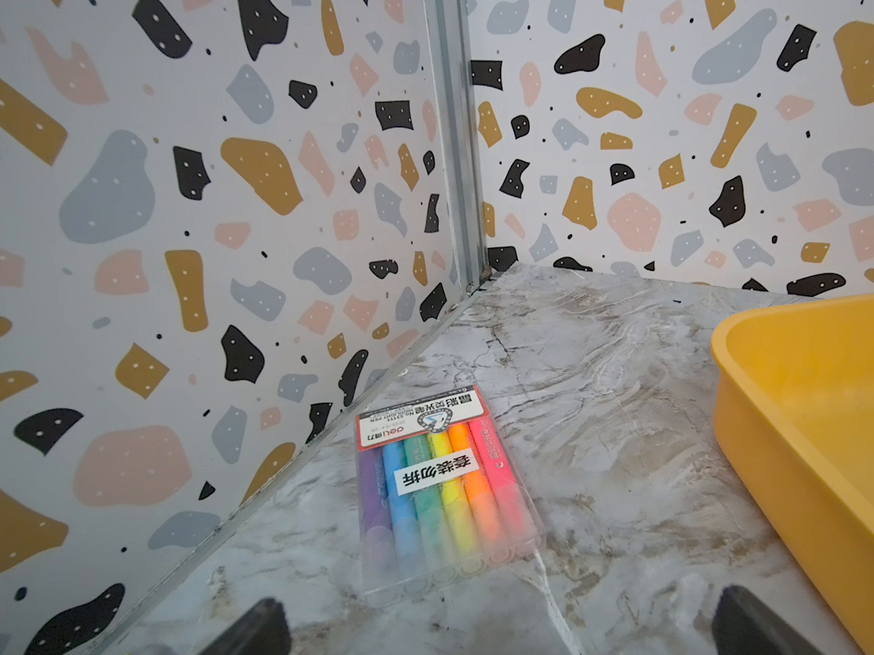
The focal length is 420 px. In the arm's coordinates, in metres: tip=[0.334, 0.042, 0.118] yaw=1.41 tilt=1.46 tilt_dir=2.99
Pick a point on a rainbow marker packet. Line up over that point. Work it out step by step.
Rainbow marker packet: pixel (441, 487)
Where the gripper would land: below the image
Error right in the image ≈ -0.037 m
Error up in the image ≈ 0.123 m
Image right, in the arm's axes = (cos(yaw), sin(yaw)) = (cos(1.41), sin(1.41)) = (0.160, 0.987)
Image up, in the arm's axes = (-sin(yaw), cos(yaw)) = (-0.987, 0.160)
Move = error right · image right + error up · image up = -0.037 · (0.160, 0.987) + 0.123 · (-0.987, 0.160) = (-0.127, -0.017) m
Goal = tip + move = (0.334, 0.042) + (-0.127, -0.017) = (0.207, 0.025) m
Distance to move = √((-0.127)² + (-0.017)²) = 0.128 m
Already lined up (within 0.02 m)? 0.128 ≥ 0.02, so no
